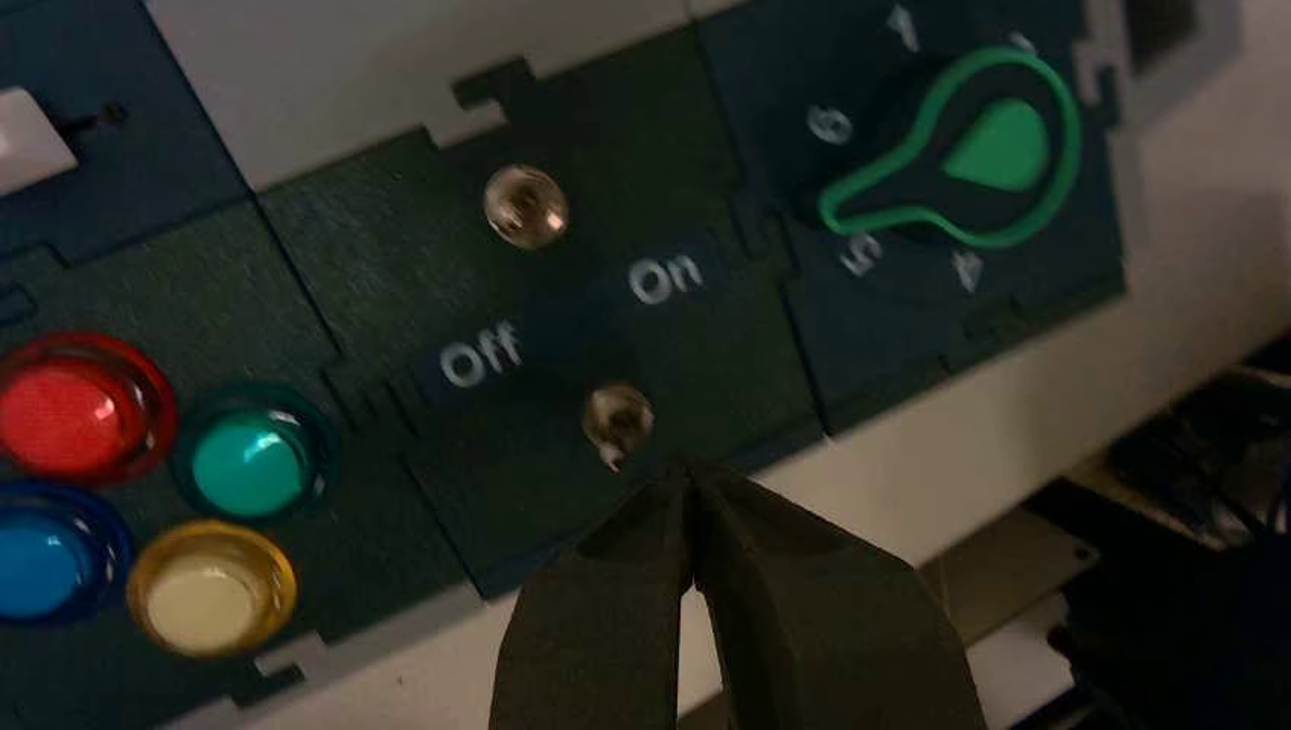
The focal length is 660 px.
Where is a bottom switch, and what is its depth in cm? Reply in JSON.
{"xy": [617, 418], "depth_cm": 16.2}
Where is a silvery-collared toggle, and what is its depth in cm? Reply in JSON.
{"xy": [525, 203], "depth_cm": 14.6}
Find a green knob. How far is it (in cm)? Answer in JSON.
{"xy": [976, 151], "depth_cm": 14.6}
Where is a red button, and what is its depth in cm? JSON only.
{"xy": [70, 418], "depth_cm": 12.8}
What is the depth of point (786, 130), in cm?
15.6
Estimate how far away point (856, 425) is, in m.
0.179
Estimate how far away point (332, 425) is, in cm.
14.8
